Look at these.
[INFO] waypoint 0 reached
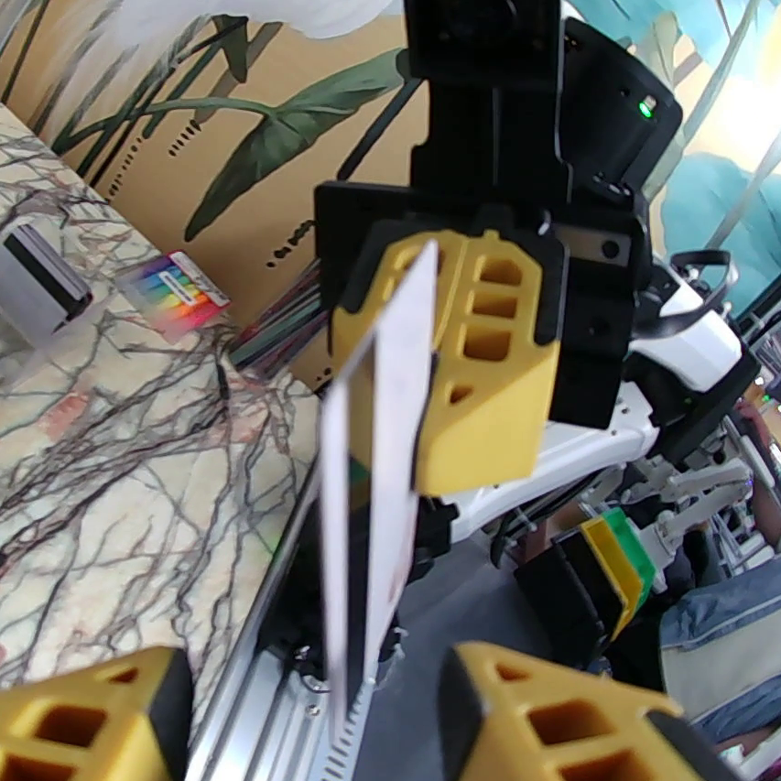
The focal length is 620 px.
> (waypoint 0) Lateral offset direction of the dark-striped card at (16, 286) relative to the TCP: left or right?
left
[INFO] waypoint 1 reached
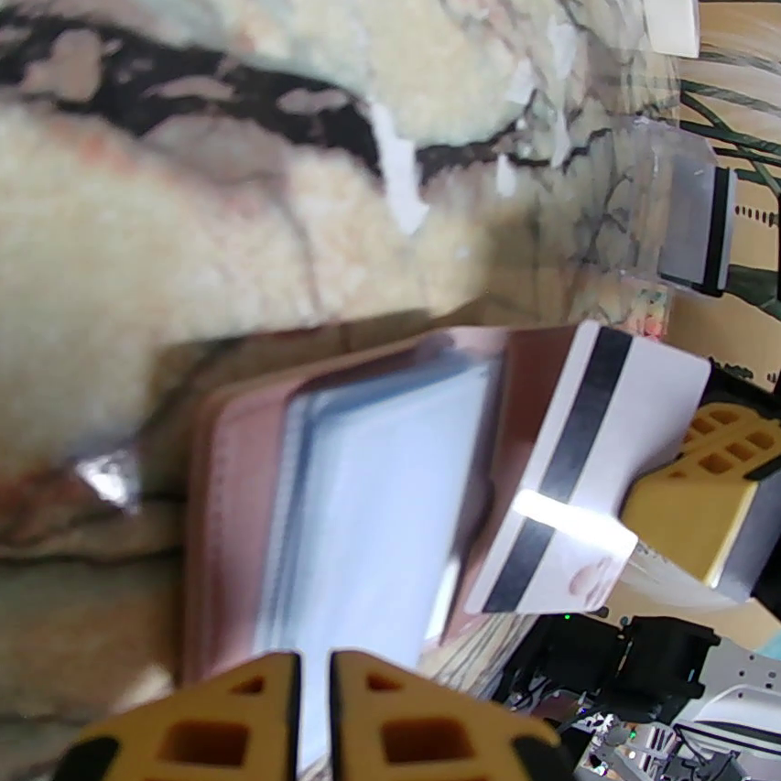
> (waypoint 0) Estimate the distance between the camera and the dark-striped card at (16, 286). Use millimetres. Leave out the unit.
446
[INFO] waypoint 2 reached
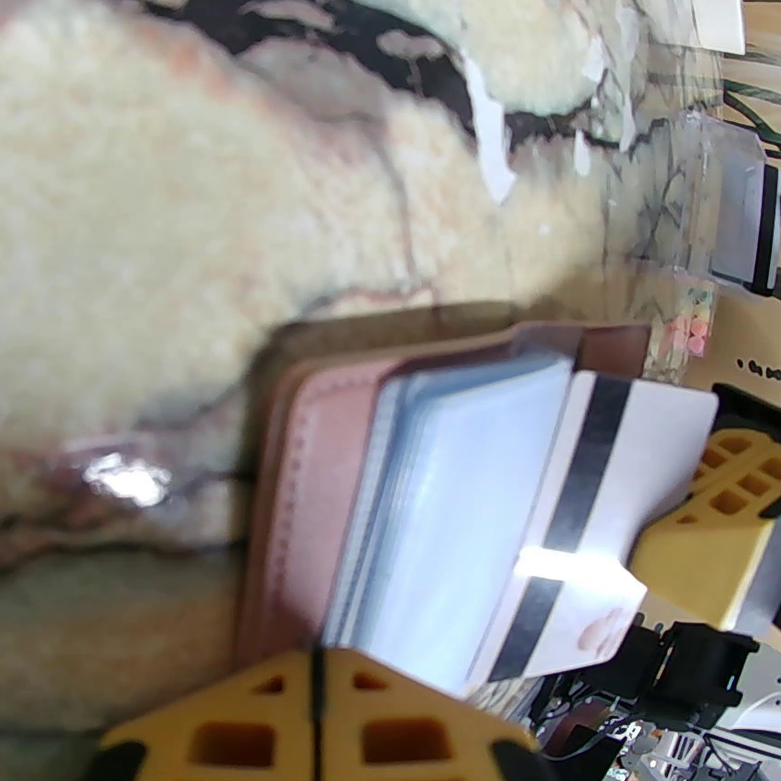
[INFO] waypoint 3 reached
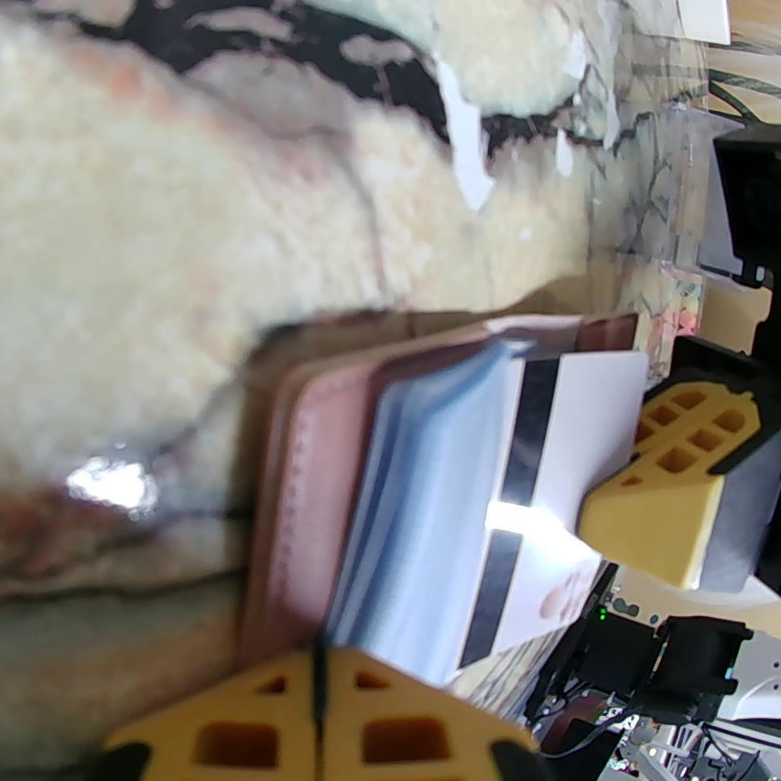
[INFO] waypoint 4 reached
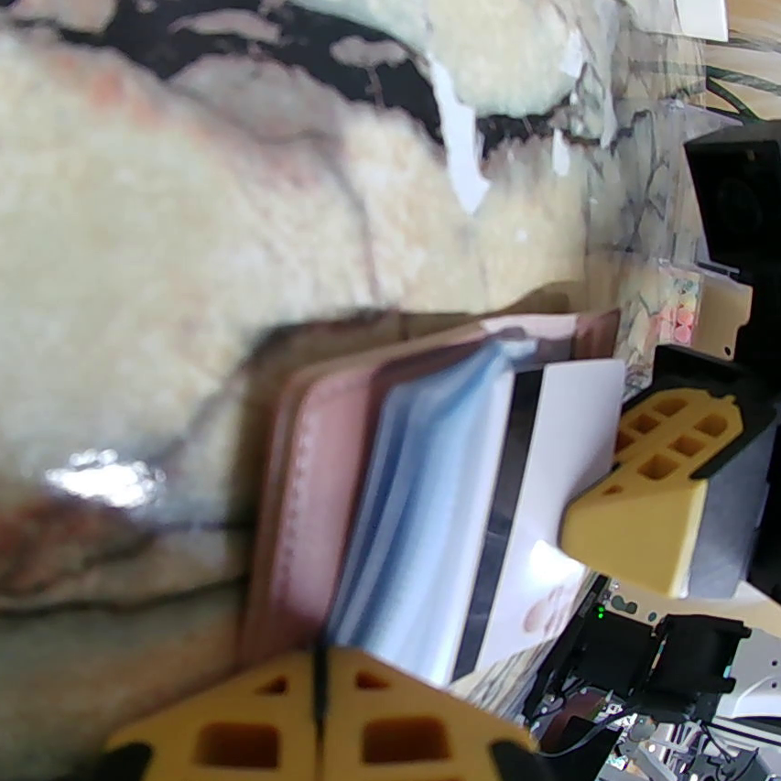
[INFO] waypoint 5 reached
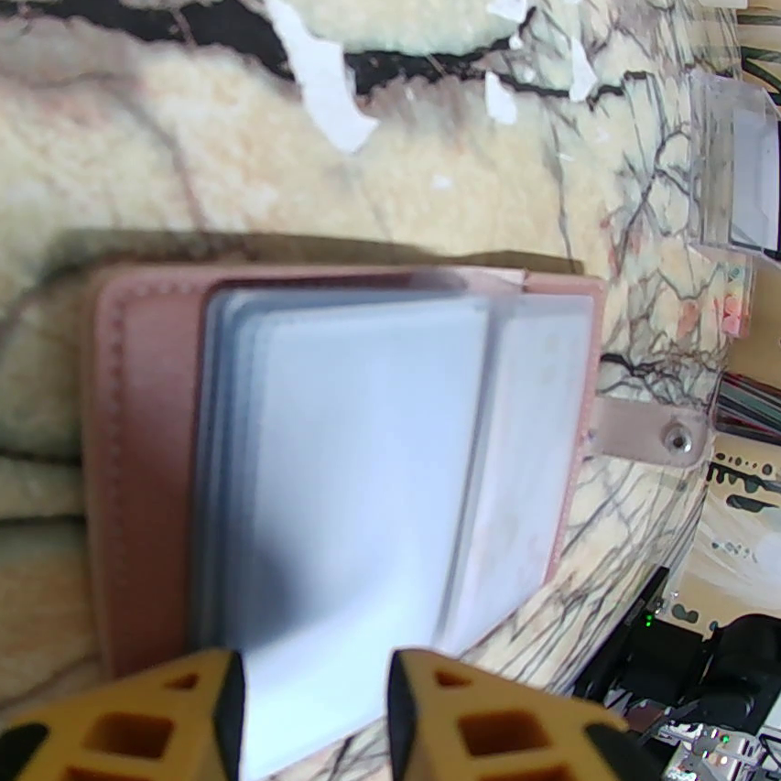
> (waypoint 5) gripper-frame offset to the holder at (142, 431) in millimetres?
17 to the left, 41 up, 3 forward
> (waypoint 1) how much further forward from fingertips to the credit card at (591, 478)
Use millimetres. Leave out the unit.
56
